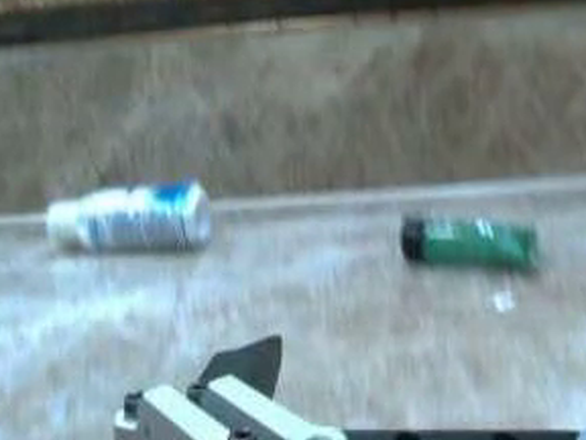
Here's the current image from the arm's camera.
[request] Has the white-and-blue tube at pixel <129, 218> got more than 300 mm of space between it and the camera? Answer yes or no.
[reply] Yes.
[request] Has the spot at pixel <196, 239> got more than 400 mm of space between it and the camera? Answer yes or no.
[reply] Yes.
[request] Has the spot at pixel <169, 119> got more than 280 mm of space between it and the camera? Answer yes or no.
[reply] Yes.
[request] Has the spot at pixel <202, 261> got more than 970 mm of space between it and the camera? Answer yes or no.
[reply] No.
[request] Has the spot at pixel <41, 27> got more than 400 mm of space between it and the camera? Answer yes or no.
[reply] Yes.
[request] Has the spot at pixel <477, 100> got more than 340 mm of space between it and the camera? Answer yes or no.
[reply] Yes.
